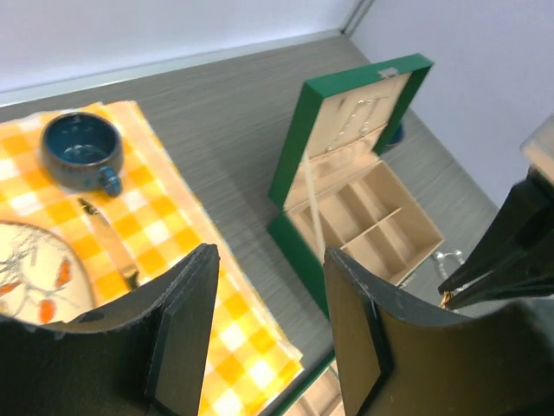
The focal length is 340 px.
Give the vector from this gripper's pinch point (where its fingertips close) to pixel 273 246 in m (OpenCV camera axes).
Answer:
(-0.002, 0.034, 0.334)

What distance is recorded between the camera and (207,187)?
484mm

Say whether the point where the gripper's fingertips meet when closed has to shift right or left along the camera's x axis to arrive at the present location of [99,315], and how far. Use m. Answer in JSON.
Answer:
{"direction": "left", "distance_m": 0.035}

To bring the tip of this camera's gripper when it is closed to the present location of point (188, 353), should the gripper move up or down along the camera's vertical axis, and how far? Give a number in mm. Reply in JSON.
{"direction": "down", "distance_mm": 24}

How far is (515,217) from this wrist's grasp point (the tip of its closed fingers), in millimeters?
185

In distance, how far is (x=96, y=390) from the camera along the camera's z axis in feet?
0.18

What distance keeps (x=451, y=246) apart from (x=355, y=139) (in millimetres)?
305

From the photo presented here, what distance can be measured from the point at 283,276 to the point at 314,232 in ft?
0.29

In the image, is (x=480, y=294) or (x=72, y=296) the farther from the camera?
(x=72, y=296)

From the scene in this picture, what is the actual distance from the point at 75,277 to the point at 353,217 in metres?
0.40

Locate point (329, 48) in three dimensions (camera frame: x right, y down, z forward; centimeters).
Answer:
(11.9, -37.2, 78.4)

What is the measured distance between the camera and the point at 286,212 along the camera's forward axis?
0.45 m

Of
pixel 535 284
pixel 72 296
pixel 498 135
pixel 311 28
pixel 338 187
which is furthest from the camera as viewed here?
pixel 311 28

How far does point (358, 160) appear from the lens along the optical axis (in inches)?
21.57

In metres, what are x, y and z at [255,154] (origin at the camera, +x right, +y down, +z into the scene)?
(-0.035, -0.088, 0.548)

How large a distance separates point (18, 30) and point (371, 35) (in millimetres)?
727

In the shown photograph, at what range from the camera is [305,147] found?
0.37m

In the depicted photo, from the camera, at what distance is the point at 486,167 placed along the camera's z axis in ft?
2.48

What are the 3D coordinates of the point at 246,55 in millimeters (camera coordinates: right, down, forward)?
(-61, -299, 654)

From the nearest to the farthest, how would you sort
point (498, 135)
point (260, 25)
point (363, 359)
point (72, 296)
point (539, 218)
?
1. point (363, 359)
2. point (539, 218)
3. point (72, 296)
4. point (260, 25)
5. point (498, 135)

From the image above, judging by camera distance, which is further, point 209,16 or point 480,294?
point 209,16

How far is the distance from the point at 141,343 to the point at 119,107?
49.0cm

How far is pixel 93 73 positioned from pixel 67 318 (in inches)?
13.96

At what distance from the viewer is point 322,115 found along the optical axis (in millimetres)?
387

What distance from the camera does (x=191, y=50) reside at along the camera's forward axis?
594mm

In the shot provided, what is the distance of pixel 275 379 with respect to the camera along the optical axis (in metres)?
0.39
